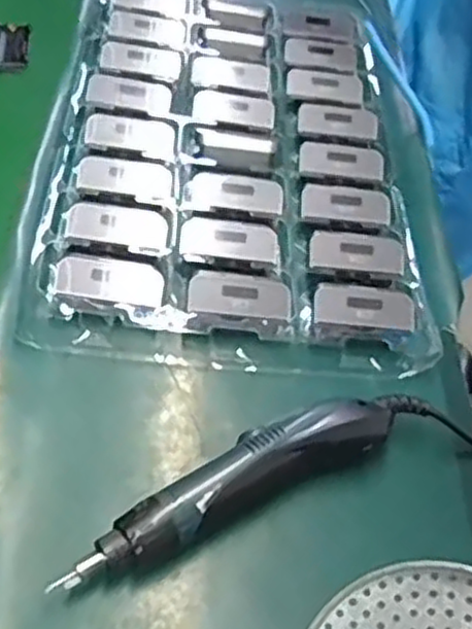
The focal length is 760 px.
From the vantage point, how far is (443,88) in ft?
3.099

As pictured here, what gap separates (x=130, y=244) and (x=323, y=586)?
0.281 meters

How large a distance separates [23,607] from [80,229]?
0.911ft

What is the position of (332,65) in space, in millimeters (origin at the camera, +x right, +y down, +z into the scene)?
(99, -256, 779)

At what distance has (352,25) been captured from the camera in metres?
0.843

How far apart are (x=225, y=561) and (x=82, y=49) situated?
526 mm

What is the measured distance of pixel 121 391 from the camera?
508 mm

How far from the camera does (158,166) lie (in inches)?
24.84

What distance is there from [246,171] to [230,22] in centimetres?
24.4

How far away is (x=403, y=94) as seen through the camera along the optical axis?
0.740 meters

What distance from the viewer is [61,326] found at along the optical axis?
51.9 centimetres

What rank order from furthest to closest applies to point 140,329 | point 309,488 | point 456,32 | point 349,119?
point 456,32 → point 349,119 → point 140,329 → point 309,488

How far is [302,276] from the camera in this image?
588 mm

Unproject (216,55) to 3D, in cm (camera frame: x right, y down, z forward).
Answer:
(-1.9, -26.1, 76.3)

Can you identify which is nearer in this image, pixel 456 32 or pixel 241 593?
pixel 241 593

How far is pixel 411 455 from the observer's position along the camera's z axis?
507 millimetres

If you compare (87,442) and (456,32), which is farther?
(456,32)

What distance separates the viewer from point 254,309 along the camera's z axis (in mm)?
541

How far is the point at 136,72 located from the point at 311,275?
284mm

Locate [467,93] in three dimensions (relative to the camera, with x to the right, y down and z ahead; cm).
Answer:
(28.5, -27.3, 93.7)

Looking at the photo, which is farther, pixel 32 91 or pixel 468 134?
pixel 468 134

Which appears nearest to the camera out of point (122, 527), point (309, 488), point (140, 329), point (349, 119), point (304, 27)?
point (122, 527)

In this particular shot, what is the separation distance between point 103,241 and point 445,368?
0.271 metres
